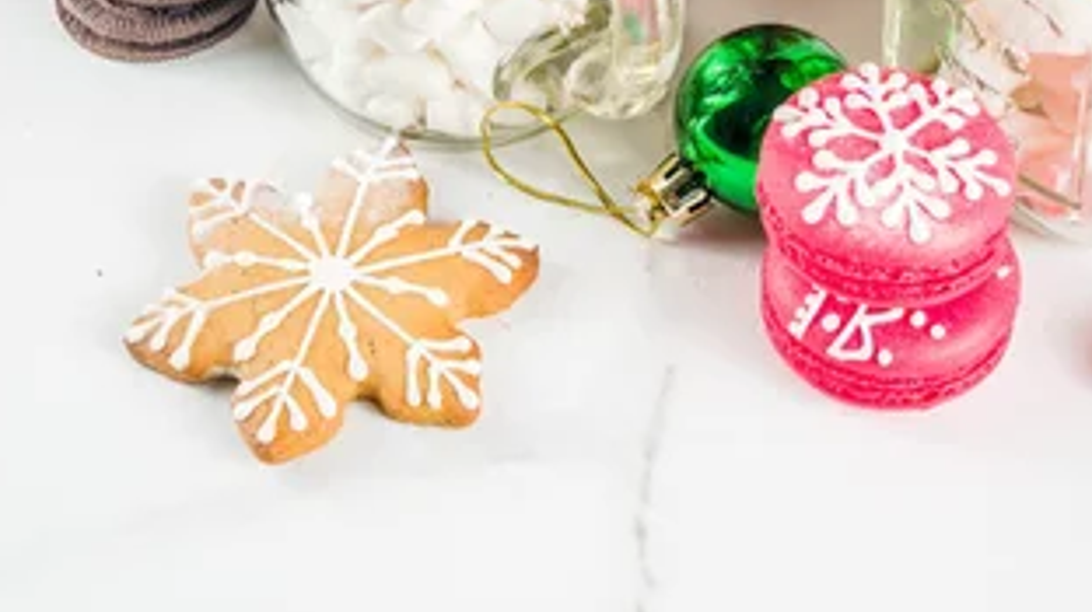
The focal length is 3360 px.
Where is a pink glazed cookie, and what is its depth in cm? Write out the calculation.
Pixel: (890, 337)
Edges: (764, 326), (1009, 340)
Span in pixels = sqrt((1009 - 764)^2 + (340 - 326)^2) = 245 px
Actual span ≈ 4.3 cm
Distance = focal length * actual span / span in pixels = 3360 * 4.3 / 245 = 59.0 cm
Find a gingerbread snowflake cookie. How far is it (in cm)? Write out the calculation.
Pixel: (334, 302)
Edges: (127, 333), (537, 274)
Span in pixels = sqrt((537 - 127)^2 + (333 - 274)^2) = 414 px
Actual span ≈ 7.5 cm
Distance = focal length * actual span / span in pixels = 3360 * 7.5 / 414 = 60.9 cm
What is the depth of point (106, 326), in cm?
61.9
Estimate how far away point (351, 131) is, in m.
0.65
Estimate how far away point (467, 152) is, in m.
0.65
